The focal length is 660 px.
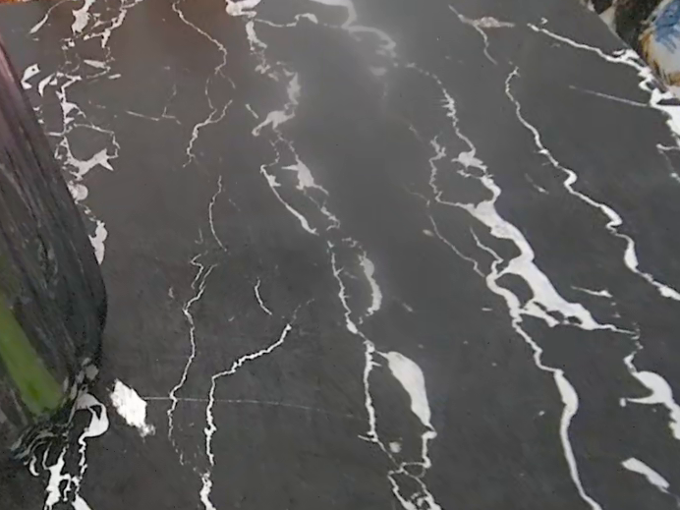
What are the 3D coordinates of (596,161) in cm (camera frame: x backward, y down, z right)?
(-29.7, -3.0, 9.3)

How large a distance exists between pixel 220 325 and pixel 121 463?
58 mm

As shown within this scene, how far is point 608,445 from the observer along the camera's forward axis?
207 millimetres

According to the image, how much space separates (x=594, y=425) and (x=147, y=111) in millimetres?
213

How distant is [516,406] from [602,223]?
88mm

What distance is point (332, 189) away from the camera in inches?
10.79

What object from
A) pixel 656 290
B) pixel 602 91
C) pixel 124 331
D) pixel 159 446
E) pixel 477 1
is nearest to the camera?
pixel 159 446

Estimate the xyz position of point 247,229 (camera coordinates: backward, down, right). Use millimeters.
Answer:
(-254, -8, -37)

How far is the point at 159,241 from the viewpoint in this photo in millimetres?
246

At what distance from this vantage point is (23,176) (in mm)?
141

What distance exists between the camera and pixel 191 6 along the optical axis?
370mm

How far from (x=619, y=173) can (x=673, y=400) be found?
0.324ft

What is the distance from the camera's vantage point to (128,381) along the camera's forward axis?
0.200 meters

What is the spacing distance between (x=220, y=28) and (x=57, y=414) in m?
0.236

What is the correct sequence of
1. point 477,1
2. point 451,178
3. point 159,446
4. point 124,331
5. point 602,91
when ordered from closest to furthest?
1. point 159,446
2. point 124,331
3. point 451,178
4. point 602,91
5. point 477,1

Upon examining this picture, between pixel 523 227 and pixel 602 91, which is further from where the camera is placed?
pixel 602 91

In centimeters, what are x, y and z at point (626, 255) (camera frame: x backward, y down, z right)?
(-26.2, 0.3, 9.3)

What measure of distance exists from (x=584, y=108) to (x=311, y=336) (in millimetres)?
166

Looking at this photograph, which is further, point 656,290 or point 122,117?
point 122,117

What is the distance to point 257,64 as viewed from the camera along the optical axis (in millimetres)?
332

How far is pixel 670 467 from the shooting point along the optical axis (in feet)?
0.671

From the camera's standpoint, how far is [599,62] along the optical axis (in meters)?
0.347

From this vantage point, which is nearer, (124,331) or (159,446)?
(159,446)
